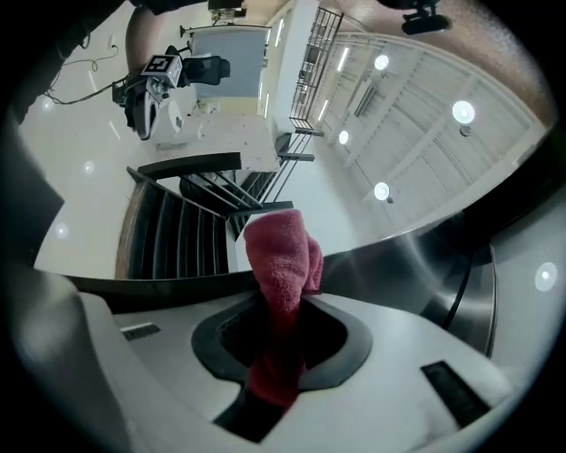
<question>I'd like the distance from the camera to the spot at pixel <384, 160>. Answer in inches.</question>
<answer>138.3 in</answer>
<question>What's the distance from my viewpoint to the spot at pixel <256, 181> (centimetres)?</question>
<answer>299.1 cm</answer>
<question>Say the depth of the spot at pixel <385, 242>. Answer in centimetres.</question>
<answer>16.0 cm</answer>
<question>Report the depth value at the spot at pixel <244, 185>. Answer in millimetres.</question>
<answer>2773 mm</answer>
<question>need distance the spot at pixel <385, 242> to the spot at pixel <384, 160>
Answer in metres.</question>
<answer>5.009 m</answer>
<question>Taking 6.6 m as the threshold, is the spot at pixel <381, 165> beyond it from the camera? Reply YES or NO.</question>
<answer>NO</answer>
